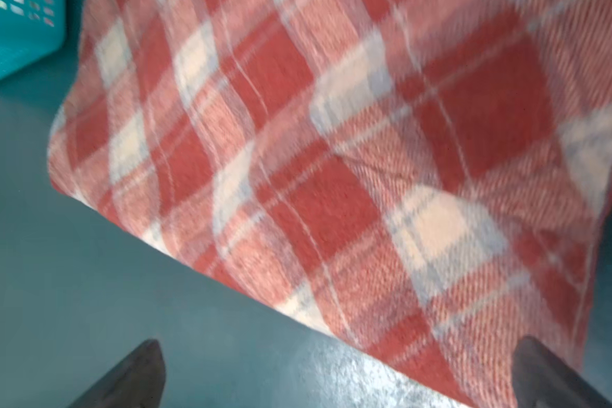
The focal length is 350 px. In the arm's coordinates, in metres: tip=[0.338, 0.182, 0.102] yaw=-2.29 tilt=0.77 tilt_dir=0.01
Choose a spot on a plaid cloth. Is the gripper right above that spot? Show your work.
Plaid cloth: at (376, 41)
Where the gripper would land: (416, 294)
Offset right in the image ≈ -0.017 m
Offset up in the image ≈ 0.109 m
Image right, in the arm's axes = (cos(yaw), sin(yaw)) = (cos(-2.29), sin(-2.29)) = (-0.659, -0.752)
Image up, in the arm's axes = (-sin(yaw), cos(yaw)) = (0.752, -0.659)
Move = offset right * image right + offset up * image up = -0.017 * (-0.659, -0.752) + 0.109 * (0.752, -0.659) = (0.093, -0.059) m
New position = tip + move = (0.338, 0.182) + (0.093, -0.059) = (0.431, 0.123) m
Distance to move = sqrt(0.093^2 + (-0.059)^2) = 0.110 m
Lined up (within 0.02 m)? 0.110 >= 0.02, so no
